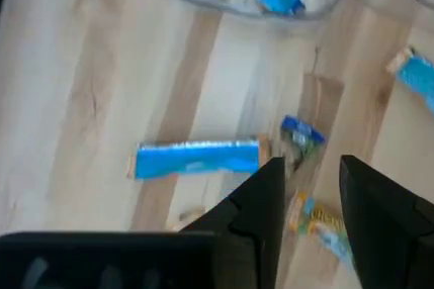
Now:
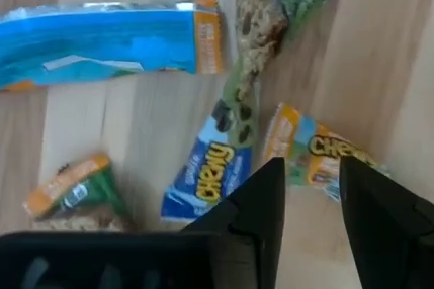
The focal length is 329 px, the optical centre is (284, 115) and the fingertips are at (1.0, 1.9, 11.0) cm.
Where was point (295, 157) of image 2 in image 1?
[302, 220]
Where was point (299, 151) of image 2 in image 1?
[305, 217]
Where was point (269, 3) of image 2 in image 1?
[293, 150]
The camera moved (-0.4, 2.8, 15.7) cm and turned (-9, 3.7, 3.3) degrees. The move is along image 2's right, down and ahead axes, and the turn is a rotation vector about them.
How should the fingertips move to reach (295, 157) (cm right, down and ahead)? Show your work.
In image 1: (302, 220)
Lens distortion: small
With the camera's turn undone = (302, 220) rotated by (9, -3.7, -3.3) degrees = (285, 165)
Disparity in x = 285 − 295 = -10 px
Pixels from centre = 285 − 284 = 1 px
Depth = (focal length × move right − pixels from centre × move ahead) / disparity = (329 × (-0.4) − 1 × 15.7) / (-10) = (-131.6 − 15.7) / (-10) = -147.3 / (-10) = 14.7 cm
Right of the camera = (x − centre x) × depth / focal length = (295 − 284) × 14.7 / 329 = 0.5 cm
Down from the camera = (y − centre y) × depth / focal length = (157 − 115) × 14.7 / 329 = 1.9 cm
Offset = (right, down, depth) − fingertips = (0.5, 1.9, 14.7) − (1.0, 1.9, 11.0) = (-0.5, 0.0, 3.7) cm
Between the fingers? no
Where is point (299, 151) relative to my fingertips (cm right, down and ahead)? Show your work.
In image 1: (305, 217)
Lens distortion: small
With the camera's turn undone = (305, 217) rotated by (9, -3.7, -3.3) degrees = (287, 162)
Disparity in x = 287 − 299 = -12 px
Pixels from centre = 287 − 284 = 3 px
Depth = (focal length × move right − pixels from centre × move ahead) / disparity = (329 × (-0.4) − 3 × 15.7) / (-12) = (-131.6 − 47.1) / (-12) = -178.7 / (-12) = 14.9 cm
Right of the camera = (x − centre x) × depth / focal length = (299 − 284) × 14.9 / 329 = 0.7 cm
Down from the camera = (y − centre y) × depth / focal length = (151 − 115) × 14.9 / 329 = 1.6 cm
Offset = (right, down, depth) − fingertips = (0.7, 1.6, 14.9) − (1.0, 1.9, 11.0) = (-0.3, -0.3, 3.9) cm
Between the fingers? no
